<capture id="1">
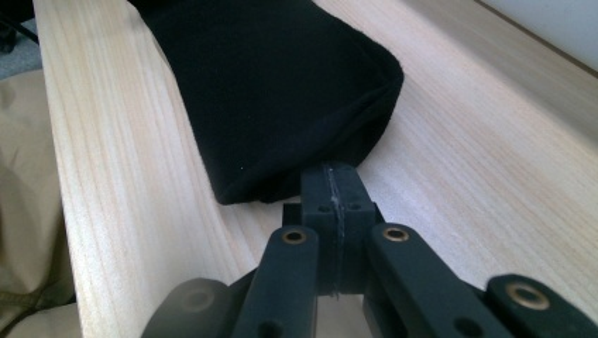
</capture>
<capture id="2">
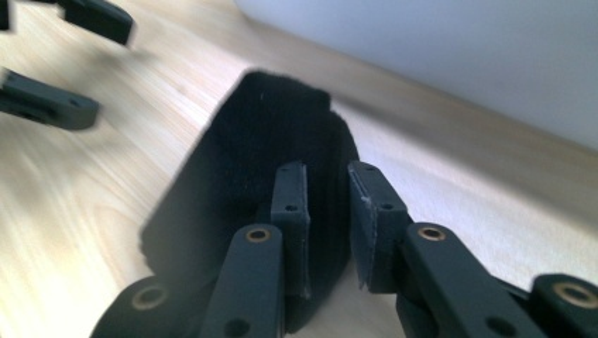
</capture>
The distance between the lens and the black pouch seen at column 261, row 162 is 10.9 cm.
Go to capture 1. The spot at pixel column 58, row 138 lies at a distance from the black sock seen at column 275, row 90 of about 11.1 cm.
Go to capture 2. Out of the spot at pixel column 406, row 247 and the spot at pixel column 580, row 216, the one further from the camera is the spot at pixel column 580, row 216.
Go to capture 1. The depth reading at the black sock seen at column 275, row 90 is 12.8 cm.
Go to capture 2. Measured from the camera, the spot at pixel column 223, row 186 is 10.8 cm away.
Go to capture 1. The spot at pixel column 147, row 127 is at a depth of 14.4 cm.
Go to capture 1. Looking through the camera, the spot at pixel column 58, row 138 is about 14.9 cm away.
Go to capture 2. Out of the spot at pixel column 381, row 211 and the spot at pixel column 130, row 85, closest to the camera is the spot at pixel column 381, row 211.
